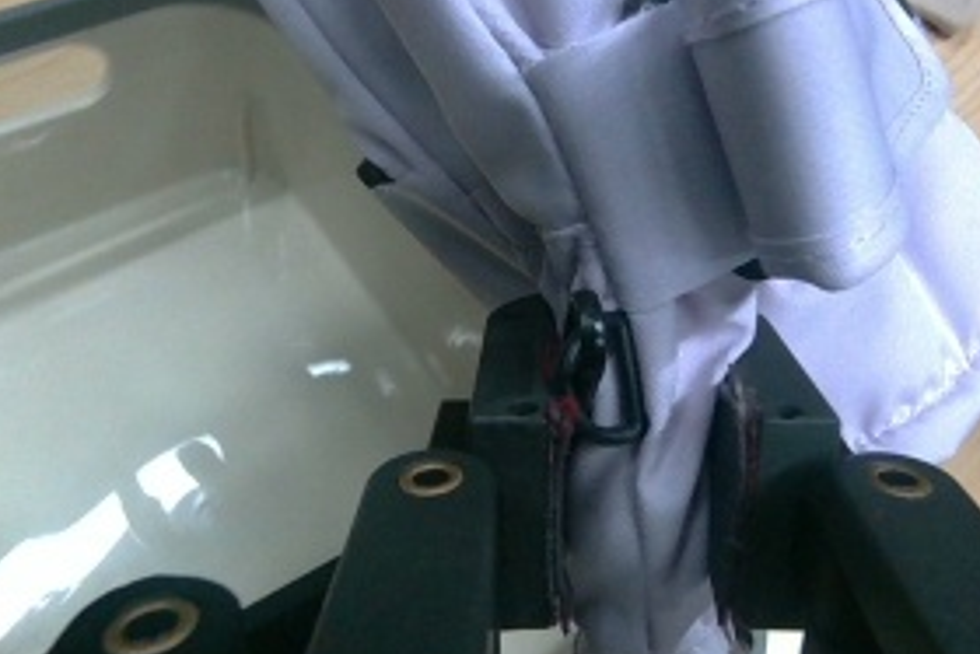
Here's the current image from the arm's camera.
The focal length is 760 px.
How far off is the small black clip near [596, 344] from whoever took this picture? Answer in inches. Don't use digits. three inches
